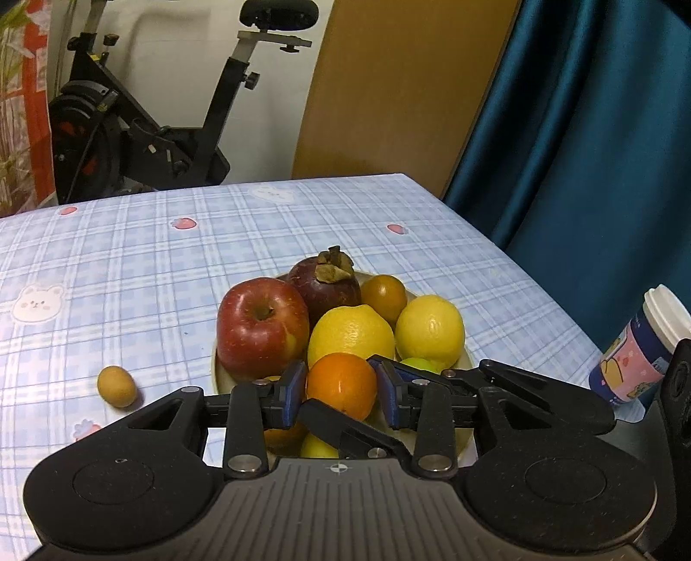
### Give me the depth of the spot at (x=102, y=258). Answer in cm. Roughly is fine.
The spot at (x=102, y=258) sits about 25 cm away.

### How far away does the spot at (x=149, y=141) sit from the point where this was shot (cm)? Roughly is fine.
Its depth is about 63 cm.

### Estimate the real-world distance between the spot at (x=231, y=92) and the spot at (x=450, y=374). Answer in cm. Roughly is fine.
approx 88 cm

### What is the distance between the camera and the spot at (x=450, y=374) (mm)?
Approximately 156 mm.

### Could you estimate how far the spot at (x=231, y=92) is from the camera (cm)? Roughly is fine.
Roughly 72 cm from the viewpoint.

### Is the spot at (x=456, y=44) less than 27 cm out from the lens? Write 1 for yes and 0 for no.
0

